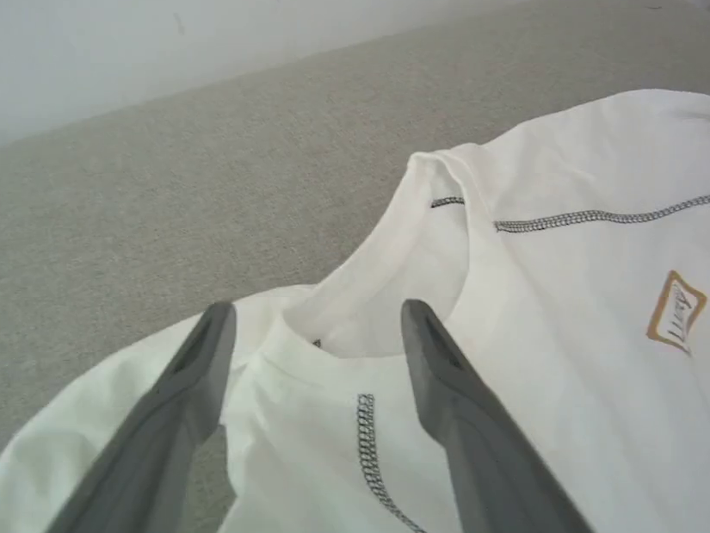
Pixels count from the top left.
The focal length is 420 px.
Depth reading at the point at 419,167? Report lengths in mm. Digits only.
261
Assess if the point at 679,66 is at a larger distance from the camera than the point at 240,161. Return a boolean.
True
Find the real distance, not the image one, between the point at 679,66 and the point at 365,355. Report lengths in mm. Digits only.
405
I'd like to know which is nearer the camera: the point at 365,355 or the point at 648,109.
point at 365,355
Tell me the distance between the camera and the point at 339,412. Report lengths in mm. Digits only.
178
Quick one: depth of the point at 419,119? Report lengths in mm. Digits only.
305
